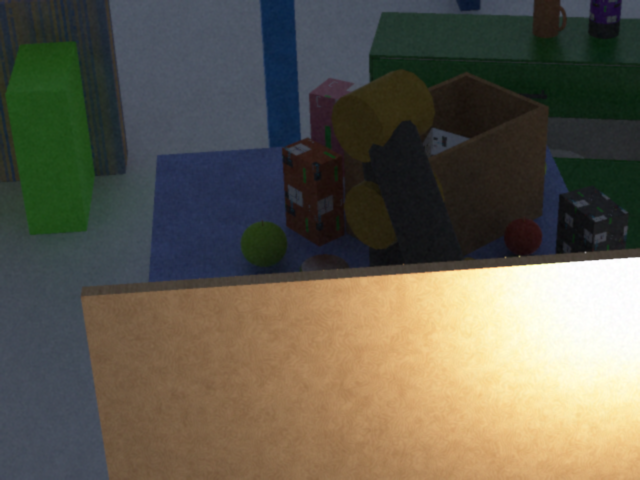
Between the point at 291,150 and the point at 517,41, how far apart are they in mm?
1169

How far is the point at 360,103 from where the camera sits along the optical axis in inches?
79.08

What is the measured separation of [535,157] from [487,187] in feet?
0.398

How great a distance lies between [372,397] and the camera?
165.5 centimetres

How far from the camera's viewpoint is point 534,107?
237.0 centimetres

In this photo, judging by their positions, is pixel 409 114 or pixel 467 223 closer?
pixel 409 114

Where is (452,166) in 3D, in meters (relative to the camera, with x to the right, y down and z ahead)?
(0.220, -0.122, 2.248)

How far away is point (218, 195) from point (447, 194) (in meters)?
0.511

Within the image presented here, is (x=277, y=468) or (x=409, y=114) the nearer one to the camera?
(x=277, y=468)

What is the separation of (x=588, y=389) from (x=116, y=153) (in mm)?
2867

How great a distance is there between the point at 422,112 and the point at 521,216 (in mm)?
456

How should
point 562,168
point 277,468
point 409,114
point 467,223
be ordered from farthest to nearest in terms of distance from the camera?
point 562,168 > point 467,223 > point 409,114 > point 277,468

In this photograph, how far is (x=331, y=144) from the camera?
2481mm

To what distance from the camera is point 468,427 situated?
1.691 metres

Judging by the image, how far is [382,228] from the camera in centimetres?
209.1

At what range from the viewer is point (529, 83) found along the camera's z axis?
3.282 meters

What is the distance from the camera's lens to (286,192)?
7.966 feet

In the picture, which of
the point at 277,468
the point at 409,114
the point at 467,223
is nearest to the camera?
the point at 277,468

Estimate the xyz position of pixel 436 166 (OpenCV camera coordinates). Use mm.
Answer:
(191, -120, 2221)

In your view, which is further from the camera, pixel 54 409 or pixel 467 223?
pixel 54 409

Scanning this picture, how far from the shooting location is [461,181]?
2.279 meters

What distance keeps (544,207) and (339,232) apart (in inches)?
15.27

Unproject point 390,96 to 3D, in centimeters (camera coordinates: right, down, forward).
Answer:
(10.5, -21.4, 202.3)
